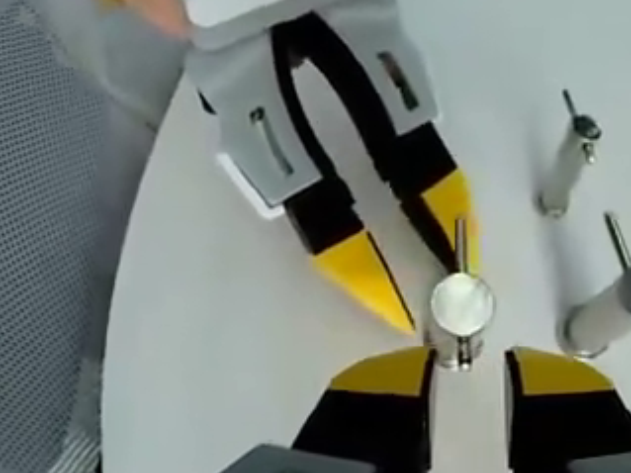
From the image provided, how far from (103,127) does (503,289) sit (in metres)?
0.301

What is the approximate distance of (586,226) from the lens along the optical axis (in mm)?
179

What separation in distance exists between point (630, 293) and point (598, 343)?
0.041 metres

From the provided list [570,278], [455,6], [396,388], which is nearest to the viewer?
[396,388]

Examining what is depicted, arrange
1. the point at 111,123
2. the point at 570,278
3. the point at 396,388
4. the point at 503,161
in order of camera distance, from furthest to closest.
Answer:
the point at 111,123 → the point at 503,161 → the point at 570,278 → the point at 396,388

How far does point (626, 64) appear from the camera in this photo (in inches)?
8.45

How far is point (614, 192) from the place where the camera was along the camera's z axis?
0.181 m

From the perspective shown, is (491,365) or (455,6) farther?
(455,6)

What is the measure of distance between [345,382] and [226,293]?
12.6 centimetres

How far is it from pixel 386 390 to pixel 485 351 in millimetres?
97

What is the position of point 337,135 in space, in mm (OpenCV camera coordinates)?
(12, -57, 237)

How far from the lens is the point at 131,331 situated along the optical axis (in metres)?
0.213

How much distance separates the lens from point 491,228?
19.2 cm

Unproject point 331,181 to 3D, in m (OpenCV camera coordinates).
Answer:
(0.005, -0.019, 0.147)

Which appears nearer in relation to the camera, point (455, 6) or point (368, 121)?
point (368, 121)

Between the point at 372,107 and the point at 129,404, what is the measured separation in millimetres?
191

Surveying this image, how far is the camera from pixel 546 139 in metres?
0.205

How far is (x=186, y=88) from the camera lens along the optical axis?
287mm

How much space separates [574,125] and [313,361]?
0.493ft

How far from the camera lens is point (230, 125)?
0.459ft

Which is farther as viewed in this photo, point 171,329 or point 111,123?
point 111,123

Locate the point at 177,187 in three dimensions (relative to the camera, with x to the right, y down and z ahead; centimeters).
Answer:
(-8.6, -2.6, 24.7)

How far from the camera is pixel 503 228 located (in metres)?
0.190
